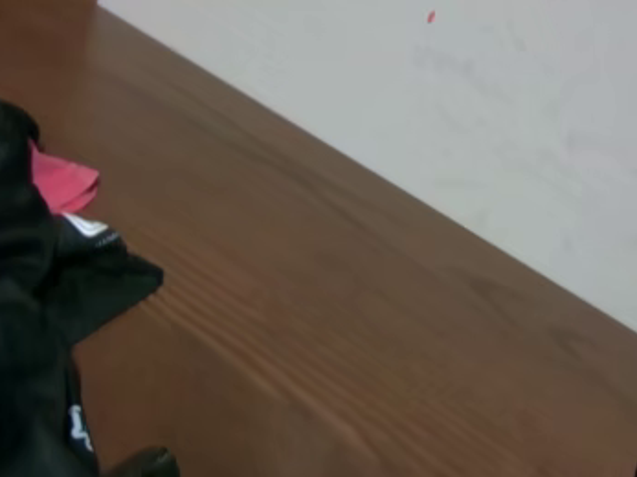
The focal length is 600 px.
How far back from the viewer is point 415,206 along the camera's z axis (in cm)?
61.9

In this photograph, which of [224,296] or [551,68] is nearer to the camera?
[224,296]

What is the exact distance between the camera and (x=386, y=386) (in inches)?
14.79

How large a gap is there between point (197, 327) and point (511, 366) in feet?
0.782

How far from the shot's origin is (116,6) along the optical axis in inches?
28.73

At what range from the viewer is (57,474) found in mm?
234

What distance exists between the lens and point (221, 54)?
27.21 inches

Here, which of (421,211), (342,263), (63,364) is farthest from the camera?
(421,211)

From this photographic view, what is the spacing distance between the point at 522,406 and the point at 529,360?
0.064 metres

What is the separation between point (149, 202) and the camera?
0.447m

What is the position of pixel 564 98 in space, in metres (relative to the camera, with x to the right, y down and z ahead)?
(0.234, -0.134, 0.545)

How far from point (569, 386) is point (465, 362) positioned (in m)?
0.099

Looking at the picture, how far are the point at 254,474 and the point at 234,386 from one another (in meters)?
0.055

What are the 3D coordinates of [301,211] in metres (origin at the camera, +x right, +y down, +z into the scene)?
(-0.012, -0.022, 0.517)

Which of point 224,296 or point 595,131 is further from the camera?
point 595,131

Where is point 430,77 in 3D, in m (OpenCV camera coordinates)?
(0.114, -0.162, 0.597)

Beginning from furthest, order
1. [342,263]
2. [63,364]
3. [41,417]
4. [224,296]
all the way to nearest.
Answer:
[342,263]
[224,296]
[63,364]
[41,417]

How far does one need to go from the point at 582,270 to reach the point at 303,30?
0.384 m

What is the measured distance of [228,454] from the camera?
0.968ft

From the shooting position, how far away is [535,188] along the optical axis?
581mm

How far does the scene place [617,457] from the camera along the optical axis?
1.306ft

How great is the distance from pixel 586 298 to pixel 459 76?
26.4cm

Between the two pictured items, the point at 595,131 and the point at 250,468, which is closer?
the point at 250,468
